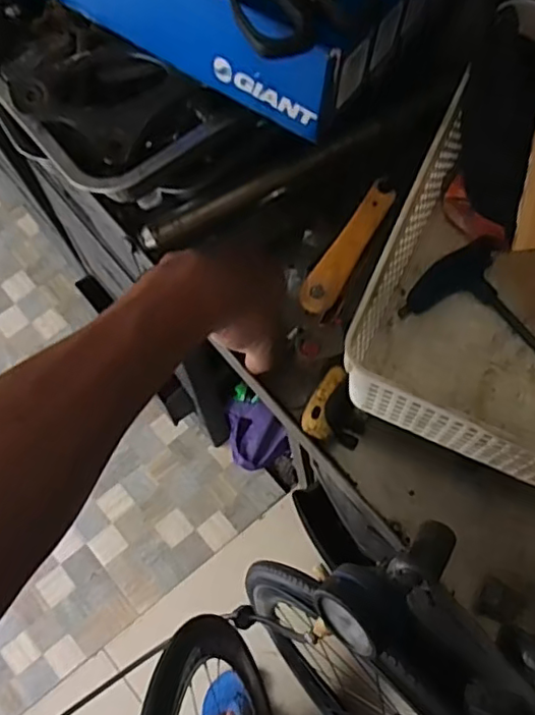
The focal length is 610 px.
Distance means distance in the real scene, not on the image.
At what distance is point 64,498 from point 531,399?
33.1 cm

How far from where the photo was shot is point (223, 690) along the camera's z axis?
44.60 inches

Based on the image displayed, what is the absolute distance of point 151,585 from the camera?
1.273 meters

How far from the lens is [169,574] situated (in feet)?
4.186

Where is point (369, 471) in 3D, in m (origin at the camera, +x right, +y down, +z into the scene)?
(0.081, 0.090, 0.468)

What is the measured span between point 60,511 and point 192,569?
1032mm

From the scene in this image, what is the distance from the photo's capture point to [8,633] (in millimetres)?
1249

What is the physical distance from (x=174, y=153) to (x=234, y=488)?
97.5 centimetres

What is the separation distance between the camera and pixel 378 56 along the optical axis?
0.446 metres

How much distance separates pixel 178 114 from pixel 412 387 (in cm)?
26.3

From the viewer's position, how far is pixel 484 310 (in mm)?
473

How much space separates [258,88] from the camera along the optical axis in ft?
1.464

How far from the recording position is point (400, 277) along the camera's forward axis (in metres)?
0.487

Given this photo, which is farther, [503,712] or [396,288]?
[503,712]

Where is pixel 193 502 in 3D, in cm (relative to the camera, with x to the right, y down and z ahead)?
(-16.4, 32.8, 135.6)

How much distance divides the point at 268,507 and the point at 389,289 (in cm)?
91.1

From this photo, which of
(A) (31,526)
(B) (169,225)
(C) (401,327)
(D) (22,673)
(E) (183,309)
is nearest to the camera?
(A) (31,526)

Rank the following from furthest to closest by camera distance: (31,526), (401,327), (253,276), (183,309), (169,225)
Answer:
(169,225) → (401,327) → (253,276) → (183,309) → (31,526)

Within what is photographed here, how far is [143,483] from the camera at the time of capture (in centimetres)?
137.8

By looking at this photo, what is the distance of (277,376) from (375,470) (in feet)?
0.358

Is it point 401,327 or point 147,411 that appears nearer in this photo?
point 401,327

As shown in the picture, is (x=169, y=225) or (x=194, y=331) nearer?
(x=194, y=331)

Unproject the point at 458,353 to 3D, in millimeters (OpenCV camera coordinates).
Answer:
(148, -2, 466)
